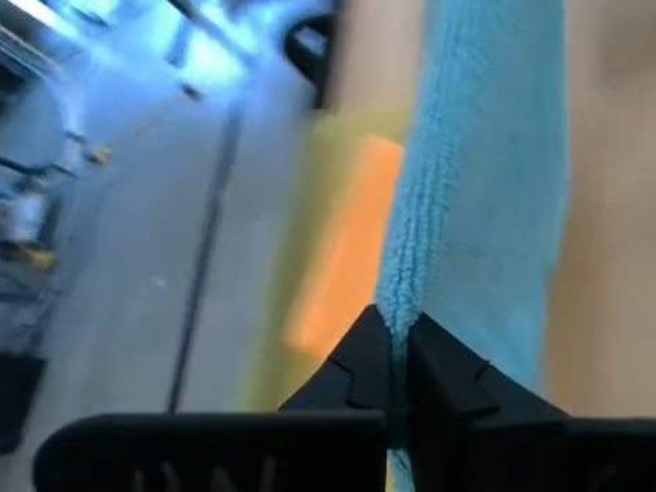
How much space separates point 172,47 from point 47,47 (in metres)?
1.931

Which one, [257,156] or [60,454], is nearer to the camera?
[60,454]

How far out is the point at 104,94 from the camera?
10.441ft

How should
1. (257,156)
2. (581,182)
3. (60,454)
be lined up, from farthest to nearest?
(257,156) > (581,182) > (60,454)

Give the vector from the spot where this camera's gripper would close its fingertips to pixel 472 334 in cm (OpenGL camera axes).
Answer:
(2.5, -0.6, -2.0)

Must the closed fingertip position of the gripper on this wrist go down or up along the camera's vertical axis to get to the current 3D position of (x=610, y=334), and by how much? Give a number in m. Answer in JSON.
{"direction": "down", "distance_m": 0.032}

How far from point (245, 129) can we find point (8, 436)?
1.953 m

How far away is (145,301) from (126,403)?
458mm

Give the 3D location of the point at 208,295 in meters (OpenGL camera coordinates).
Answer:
(-0.496, -0.209, -1.885)

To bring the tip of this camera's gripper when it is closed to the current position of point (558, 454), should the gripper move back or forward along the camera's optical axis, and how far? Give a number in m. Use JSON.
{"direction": "back", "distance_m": 0.072}

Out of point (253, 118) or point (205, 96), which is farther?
point (205, 96)

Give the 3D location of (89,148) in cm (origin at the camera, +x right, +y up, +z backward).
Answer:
(-158.5, 65.2, -305.1)

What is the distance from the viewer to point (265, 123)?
6.695 feet

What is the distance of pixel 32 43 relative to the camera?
3936 mm

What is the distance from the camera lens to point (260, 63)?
7.273 ft

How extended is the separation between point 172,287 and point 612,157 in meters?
1.987

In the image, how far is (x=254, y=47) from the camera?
229.4 centimetres

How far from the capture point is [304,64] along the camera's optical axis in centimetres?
49.9

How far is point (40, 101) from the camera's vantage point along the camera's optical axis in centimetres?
375.1

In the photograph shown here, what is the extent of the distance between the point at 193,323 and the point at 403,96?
1.665m

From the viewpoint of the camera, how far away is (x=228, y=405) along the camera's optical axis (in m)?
1.615

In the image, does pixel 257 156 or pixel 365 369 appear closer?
pixel 365 369

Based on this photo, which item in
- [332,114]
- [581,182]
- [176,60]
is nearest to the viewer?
[581,182]

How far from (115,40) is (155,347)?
2552 millimetres

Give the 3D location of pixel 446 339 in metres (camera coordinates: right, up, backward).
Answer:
(0.022, -0.017, -0.081)

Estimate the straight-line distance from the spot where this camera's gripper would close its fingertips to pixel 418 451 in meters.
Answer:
0.032

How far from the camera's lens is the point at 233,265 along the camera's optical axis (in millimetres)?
1855
